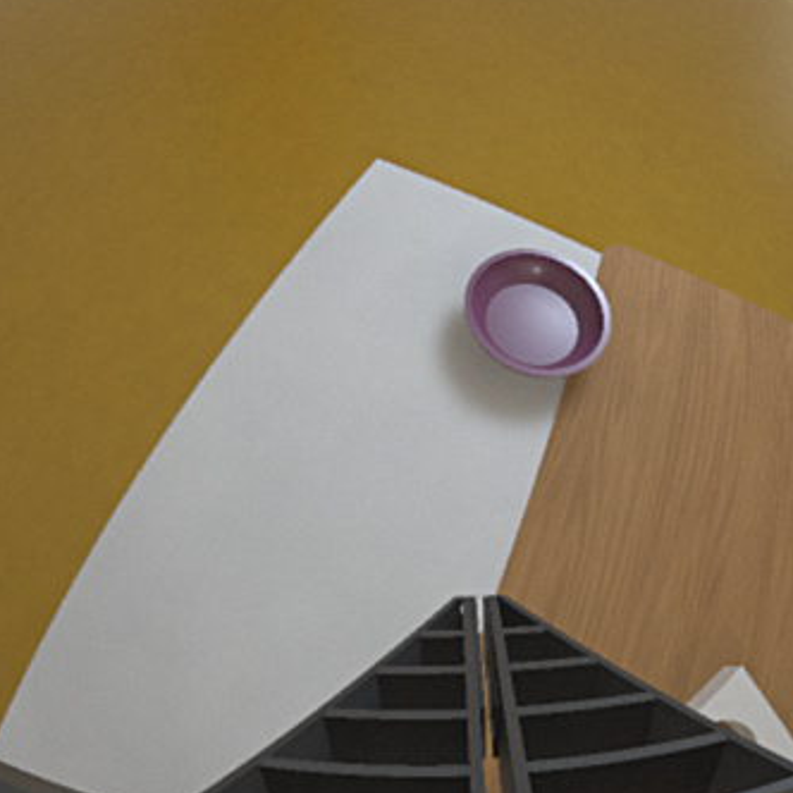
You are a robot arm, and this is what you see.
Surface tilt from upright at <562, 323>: 89 deg
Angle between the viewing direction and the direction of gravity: 24 deg
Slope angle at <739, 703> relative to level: 0 deg
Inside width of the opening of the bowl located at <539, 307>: 3 in
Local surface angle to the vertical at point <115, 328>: 90 deg
